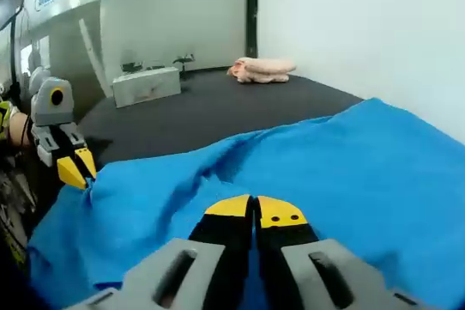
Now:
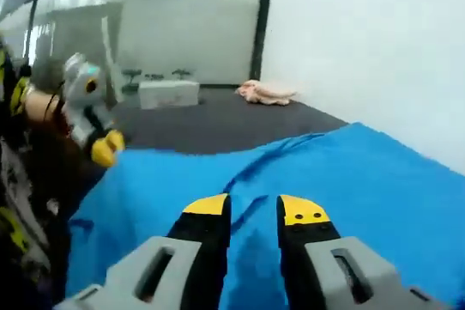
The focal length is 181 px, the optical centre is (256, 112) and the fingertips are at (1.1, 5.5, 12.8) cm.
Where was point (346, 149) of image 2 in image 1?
[350, 133]
